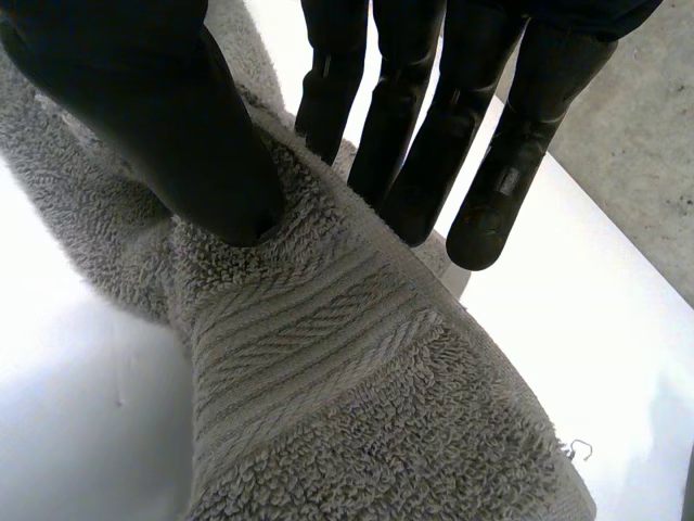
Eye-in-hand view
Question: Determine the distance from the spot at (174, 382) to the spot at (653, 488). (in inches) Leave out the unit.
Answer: 11.8

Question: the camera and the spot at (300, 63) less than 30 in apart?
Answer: Yes

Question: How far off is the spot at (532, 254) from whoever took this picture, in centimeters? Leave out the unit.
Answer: 37.9

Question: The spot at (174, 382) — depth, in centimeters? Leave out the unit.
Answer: 15.9

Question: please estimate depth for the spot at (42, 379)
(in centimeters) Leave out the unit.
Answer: 13.8

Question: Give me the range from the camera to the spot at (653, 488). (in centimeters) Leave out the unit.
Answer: 26.9

